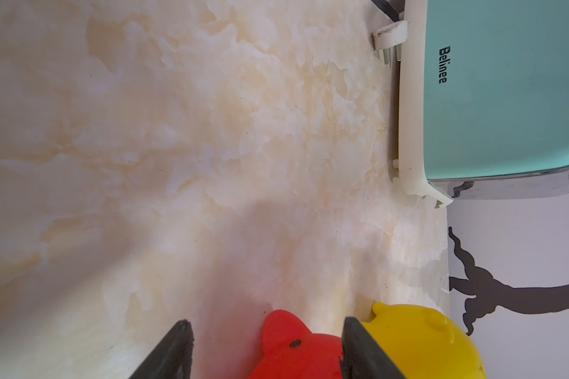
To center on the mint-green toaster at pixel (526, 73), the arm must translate right.
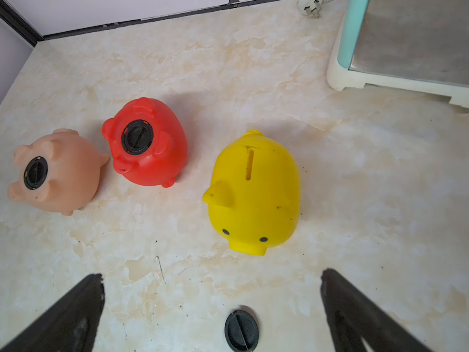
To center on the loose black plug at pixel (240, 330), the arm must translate right.
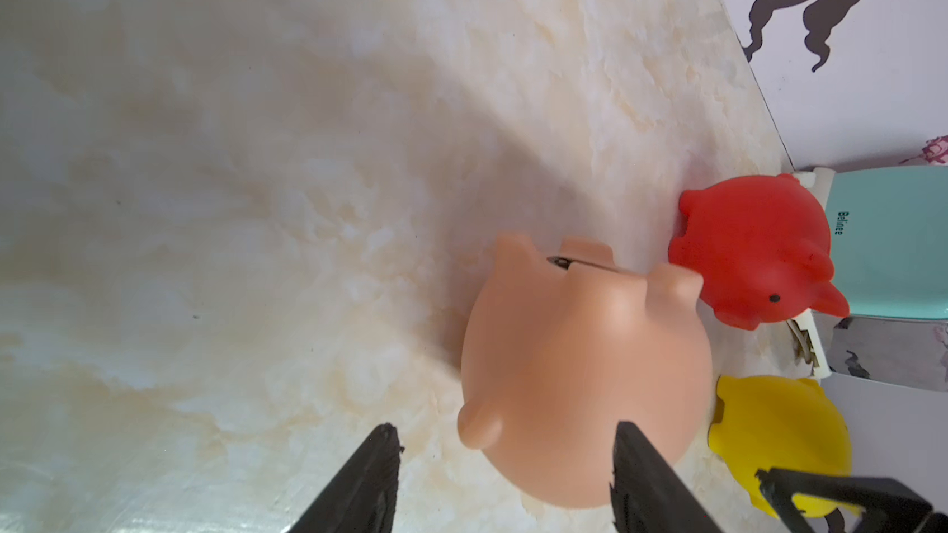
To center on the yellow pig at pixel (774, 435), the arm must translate right.
